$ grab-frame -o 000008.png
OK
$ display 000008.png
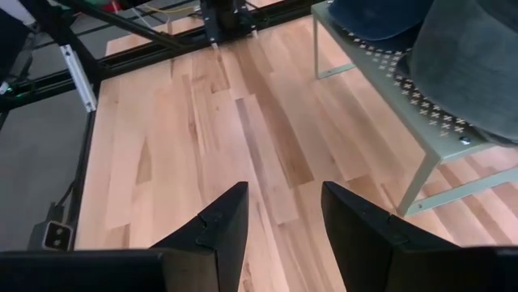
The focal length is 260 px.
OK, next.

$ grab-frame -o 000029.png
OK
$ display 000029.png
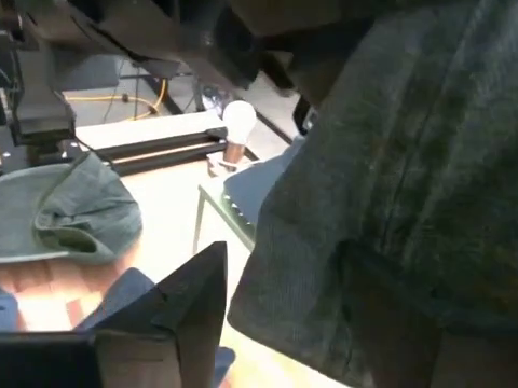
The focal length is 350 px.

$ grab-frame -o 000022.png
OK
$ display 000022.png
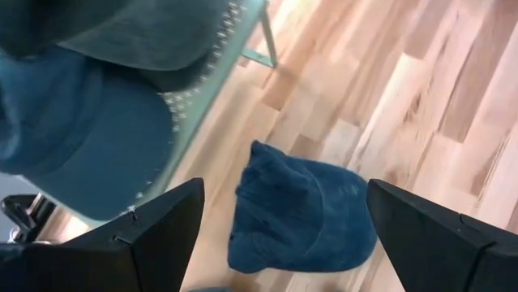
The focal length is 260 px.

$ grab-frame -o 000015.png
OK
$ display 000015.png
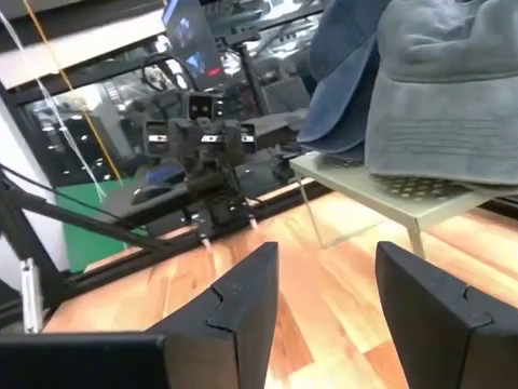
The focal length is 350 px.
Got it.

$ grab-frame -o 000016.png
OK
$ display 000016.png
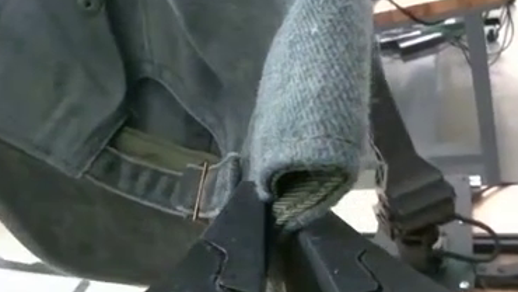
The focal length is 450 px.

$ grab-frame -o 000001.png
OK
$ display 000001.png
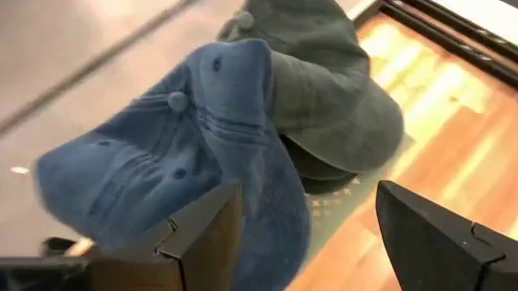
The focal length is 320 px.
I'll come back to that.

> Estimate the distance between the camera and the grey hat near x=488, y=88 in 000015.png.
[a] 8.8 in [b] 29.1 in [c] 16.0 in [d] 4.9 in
[a] 8.8 in
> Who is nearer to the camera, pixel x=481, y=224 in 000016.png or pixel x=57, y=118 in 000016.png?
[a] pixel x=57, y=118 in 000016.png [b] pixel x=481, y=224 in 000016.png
[a] pixel x=57, y=118 in 000016.png
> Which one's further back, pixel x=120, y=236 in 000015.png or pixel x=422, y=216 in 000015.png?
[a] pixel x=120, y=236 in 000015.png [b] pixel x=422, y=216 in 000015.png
[a] pixel x=120, y=236 in 000015.png
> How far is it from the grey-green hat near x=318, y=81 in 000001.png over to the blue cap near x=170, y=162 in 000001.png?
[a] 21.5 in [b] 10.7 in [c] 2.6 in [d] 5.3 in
[d] 5.3 in
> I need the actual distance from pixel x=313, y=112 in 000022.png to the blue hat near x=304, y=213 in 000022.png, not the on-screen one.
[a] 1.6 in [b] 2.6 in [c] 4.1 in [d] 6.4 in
[d] 6.4 in
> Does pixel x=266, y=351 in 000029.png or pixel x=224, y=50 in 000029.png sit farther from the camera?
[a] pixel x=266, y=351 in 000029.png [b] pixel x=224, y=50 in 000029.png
[a] pixel x=266, y=351 in 000029.png
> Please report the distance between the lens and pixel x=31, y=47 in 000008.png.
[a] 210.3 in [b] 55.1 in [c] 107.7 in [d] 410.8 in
[c] 107.7 in
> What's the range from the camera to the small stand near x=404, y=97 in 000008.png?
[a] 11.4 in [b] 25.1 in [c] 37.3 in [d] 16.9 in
[a] 11.4 in
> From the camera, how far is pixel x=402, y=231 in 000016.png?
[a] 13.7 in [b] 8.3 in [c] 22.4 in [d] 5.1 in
[c] 22.4 in
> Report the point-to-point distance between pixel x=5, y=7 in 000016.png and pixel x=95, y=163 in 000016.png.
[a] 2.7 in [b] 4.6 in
[a] 2.7 in
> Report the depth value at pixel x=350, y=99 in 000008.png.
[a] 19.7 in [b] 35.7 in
[a] 19.7 in
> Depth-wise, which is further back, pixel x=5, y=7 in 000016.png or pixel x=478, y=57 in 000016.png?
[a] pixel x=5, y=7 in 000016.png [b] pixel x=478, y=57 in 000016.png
[b] pixel x=478, y=57 in 000016.png
